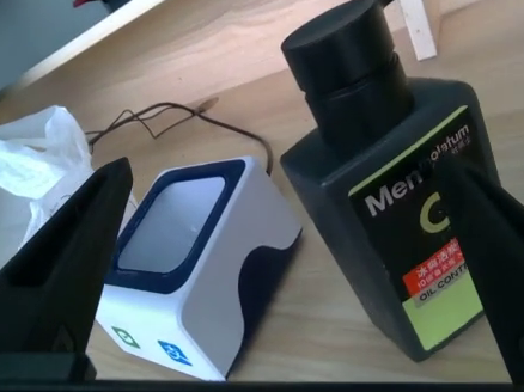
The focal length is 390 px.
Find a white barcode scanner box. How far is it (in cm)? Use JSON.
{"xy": [211, 233], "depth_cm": 19.9}
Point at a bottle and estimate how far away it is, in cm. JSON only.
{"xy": [398, 121], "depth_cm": 11.9}
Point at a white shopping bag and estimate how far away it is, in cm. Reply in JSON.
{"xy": [11, 171], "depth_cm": 39.6}
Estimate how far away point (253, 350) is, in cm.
20.6
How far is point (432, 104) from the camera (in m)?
0.121
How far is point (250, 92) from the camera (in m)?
0.543
